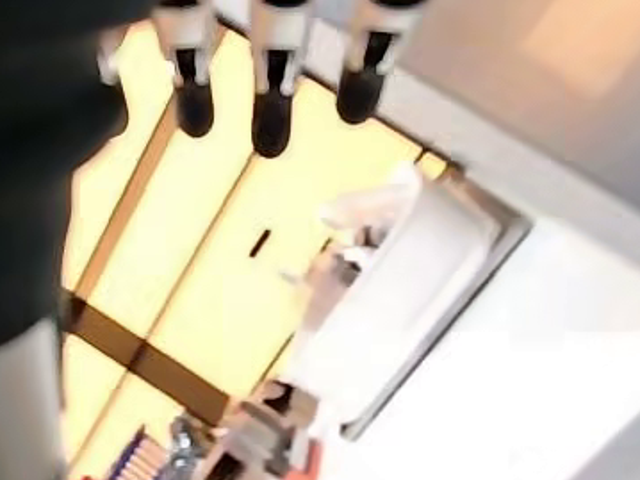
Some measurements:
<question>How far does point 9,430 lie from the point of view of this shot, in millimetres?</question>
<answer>64 millimetres</answer>
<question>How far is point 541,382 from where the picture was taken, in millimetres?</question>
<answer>388 millimetres</answer>
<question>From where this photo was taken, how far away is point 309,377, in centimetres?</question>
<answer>59.2 centimetres</answer>
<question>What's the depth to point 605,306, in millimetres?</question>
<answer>377 millimetres</answer>
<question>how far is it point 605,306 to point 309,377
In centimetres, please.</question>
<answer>29.5 centimetres</answer>
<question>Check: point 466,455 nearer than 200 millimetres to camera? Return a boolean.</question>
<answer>False</answer>
